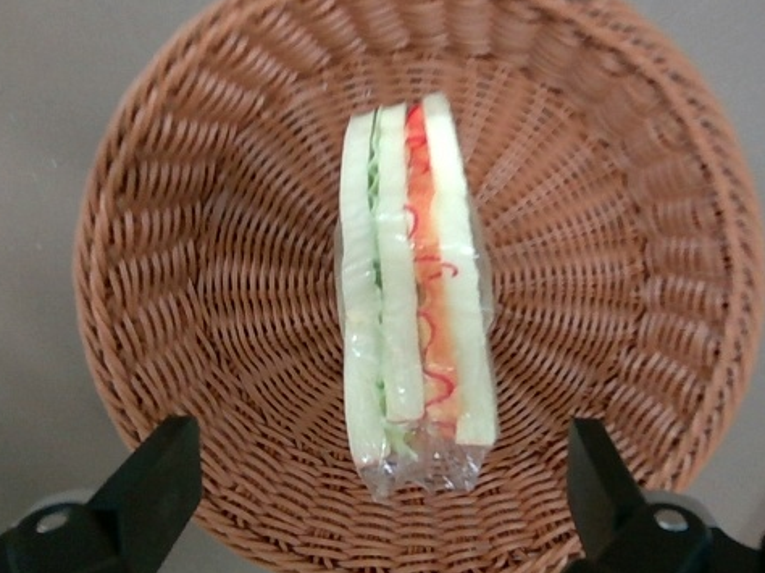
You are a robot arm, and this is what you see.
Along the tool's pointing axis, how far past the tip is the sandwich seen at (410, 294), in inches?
2.1 inches
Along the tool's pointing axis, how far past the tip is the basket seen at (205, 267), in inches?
5.8 inches
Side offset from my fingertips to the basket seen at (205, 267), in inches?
left: 3.9 inches
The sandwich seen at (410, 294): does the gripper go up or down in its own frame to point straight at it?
up
